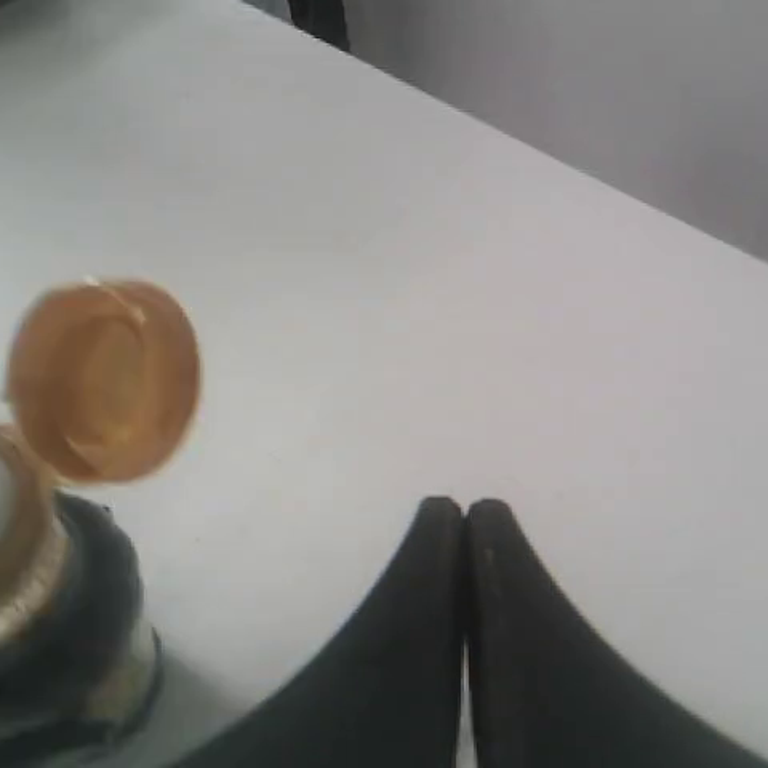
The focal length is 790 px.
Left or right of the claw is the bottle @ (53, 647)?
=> Left
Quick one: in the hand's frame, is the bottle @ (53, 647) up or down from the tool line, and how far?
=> Down by 76 millimeters
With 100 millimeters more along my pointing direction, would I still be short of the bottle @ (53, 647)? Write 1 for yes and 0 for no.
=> 0
